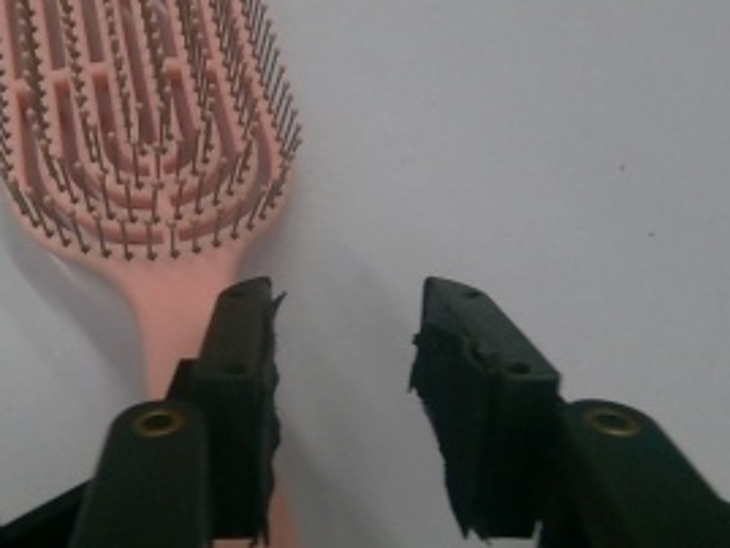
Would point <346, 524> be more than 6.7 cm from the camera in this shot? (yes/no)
yes
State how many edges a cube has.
Twelve edges
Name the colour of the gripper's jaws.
Black
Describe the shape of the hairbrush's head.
The head is a broad, rounded oval that narrows toward the handle.
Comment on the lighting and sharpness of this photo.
The lighting is dim and soft, and the image looks slightly blurry and grainy.
